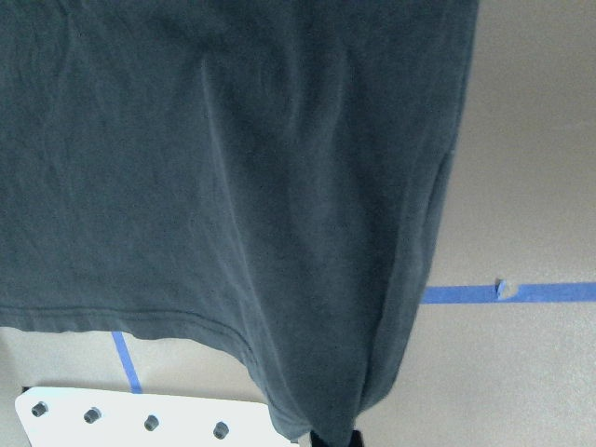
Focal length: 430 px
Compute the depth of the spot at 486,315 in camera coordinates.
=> about 0.225 m
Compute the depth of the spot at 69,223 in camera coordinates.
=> about 0.300 m
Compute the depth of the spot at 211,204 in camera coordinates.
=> about 0.255 m
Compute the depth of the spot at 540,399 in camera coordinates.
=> about 0.229 m
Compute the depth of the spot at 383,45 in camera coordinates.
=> about 0.202 m
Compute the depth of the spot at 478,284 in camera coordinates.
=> about 0.221 m
